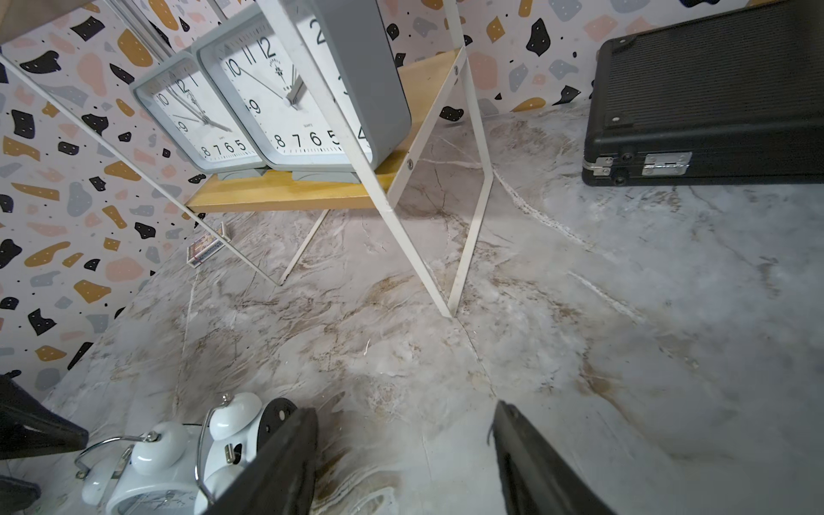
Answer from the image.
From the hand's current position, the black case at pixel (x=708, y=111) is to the right.
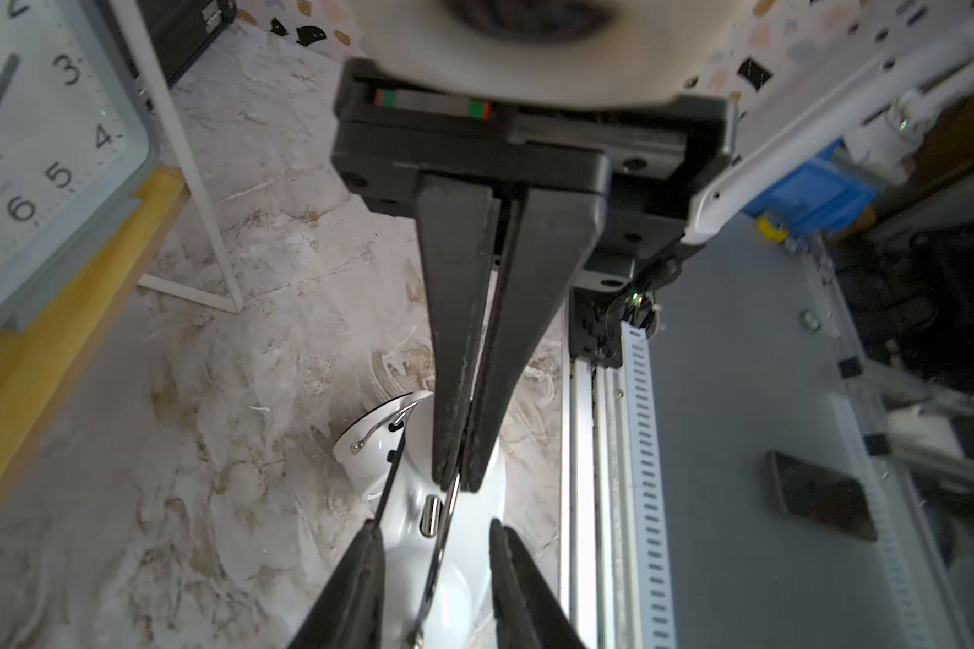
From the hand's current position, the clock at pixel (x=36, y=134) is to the left.
